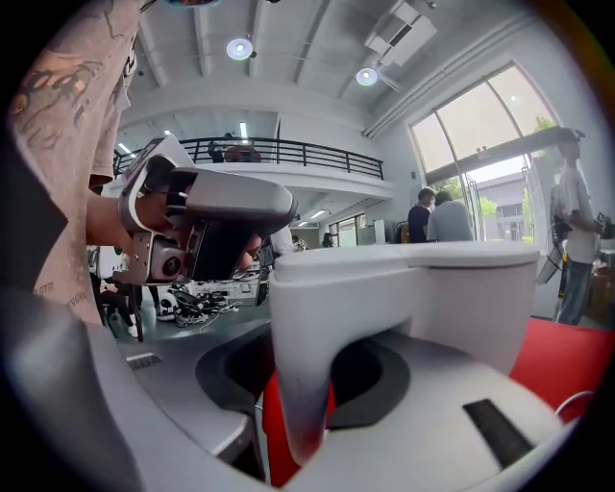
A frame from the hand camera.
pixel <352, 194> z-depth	316 centimeters.
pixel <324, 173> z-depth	275 centimeters.
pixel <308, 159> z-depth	292 centimeters.
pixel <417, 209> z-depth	142 centimeters.
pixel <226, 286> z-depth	225 centimeters.
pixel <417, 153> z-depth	257 centimeters.
